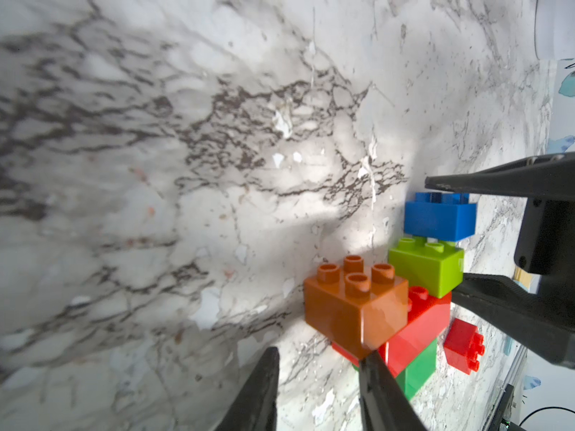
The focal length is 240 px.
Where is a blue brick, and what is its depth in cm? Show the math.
Position in the image: (440, 216)
Edges: (439, 239), (442, 192)
Size in the image = sqrt((442 - 439)^2 + (239 - 192)^2) = 47 px
True size ≈ 2.6 cm
Distance from the camera = focal length * true size / size in the image = 240 * 2.6 / 47 = 13.3 cm
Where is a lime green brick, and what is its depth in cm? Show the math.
Position in the image: (426, 262)
Edges: (388, 259), (462, 273)
Size in the image = sqrt((462 - 388)^2 + (273 - 259)^2) = 75 px
True size ≈ 4.0 cm
Distance from the camera = focal length * true size / size in the image = 240 * 4.0 / 75 = 12.8 cm
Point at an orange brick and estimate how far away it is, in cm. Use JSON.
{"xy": [356, 300], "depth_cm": 8.4}
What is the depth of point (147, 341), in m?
0.071
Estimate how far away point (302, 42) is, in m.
0.094
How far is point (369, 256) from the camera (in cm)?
13.5
